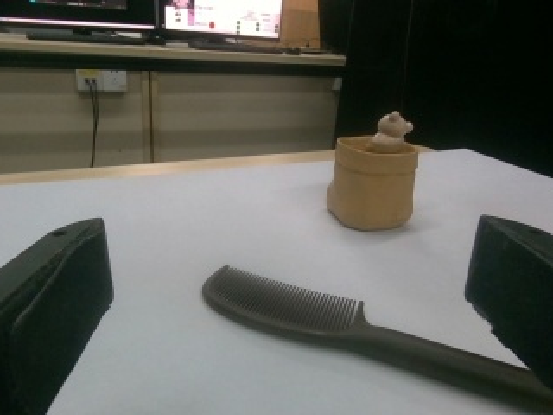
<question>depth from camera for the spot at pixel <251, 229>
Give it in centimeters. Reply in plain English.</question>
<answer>Seen from the camera, the spot at pixel <251, 229> lies at a depth of 35.0 centimeters.</answer>
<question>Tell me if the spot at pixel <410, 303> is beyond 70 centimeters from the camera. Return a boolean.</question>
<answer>false</answer>
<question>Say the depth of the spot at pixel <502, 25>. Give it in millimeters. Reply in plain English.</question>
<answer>The estimated depth of the spot at pixel <502, 25> from the camera is 1103 millimeters.</answer>
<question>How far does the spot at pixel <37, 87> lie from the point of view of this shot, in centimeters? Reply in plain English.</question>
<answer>The spot at pixel <37, 87> is at a depth of 120.0 centimeters.</answer>
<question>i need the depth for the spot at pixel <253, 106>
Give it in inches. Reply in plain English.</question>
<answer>The camera sees the spot at pixel <253, 106> at a depth of 65.6 inches.</answer>
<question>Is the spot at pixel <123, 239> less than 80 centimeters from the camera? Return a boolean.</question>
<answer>true</answer>
